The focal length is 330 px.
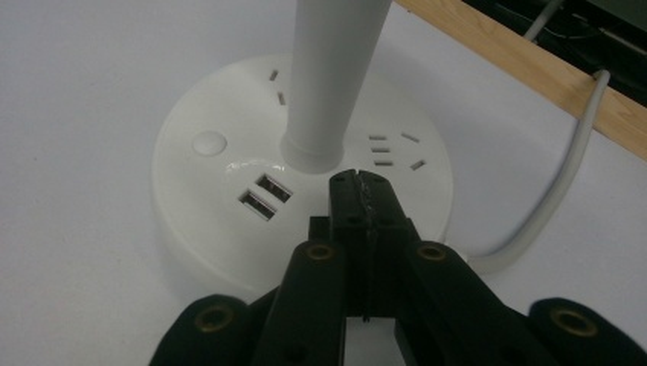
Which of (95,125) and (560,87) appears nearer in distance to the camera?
(95,125)

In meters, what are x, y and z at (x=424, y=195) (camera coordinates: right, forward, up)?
(0.038, 0.125, -0.005)

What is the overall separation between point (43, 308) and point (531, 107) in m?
0.268

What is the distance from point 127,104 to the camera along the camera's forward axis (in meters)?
0.162

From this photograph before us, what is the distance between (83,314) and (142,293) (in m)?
0.019

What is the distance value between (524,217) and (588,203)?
0.145 feet

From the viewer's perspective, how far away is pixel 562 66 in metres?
0.285

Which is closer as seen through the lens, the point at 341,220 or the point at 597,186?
the point at 341,220

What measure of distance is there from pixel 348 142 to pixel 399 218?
58mm

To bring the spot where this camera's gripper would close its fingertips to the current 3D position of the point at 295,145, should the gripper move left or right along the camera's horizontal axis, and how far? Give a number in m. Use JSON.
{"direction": "left", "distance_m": 0.019}

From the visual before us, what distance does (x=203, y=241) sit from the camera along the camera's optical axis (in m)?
0.104

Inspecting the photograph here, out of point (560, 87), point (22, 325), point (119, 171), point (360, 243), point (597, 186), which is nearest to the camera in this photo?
point (360, 243)

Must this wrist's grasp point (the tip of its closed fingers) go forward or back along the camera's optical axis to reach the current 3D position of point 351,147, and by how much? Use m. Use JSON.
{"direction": "forward", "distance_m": 0.019}

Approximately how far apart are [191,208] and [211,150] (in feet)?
0.079

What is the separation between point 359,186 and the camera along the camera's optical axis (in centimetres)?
9.4

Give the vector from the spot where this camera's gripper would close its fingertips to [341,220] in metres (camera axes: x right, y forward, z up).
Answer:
(-0.004, -0.032, -0.003)

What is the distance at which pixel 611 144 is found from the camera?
0.678ft

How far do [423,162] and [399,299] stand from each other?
71 mm

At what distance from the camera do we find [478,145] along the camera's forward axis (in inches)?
7.34

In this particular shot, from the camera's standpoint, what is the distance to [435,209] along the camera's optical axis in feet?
0.403

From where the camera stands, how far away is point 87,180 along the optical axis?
13.9 centimetres

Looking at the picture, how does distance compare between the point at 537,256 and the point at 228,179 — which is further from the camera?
the point at 537,256

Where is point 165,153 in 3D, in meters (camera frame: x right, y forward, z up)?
(-0.056, 0.118, 0.011)

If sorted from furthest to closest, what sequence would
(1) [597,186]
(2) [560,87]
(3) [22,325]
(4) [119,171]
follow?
(2) [560,87] > (1) [597,186] > (4) [119,171] > (3) [22,325]

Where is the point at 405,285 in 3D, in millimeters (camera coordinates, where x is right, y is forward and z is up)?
(18, 73, -23)

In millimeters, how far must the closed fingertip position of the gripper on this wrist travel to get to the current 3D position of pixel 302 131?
28

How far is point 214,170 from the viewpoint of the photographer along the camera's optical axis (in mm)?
117
